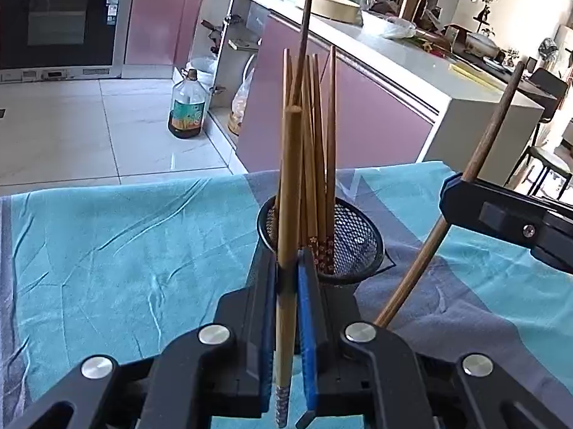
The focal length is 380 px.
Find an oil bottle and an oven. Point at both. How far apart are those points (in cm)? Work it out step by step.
Oil bottle: pixel (186, 111), depth ≈ 177.3 cm
Oven: pixel (61, 12), depth ≈ 178.6 cm
Gap across the image ≈ 101.2 cm
Depth gap = 178.6 − 177.3 = 1.3 cm
Straight-line distance = √(gap across the image² + depth gap²) = √(101.2² + 1.3²) = 101.2 cm
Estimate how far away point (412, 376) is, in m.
0.062
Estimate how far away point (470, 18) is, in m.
4.081
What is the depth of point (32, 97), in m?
1.782
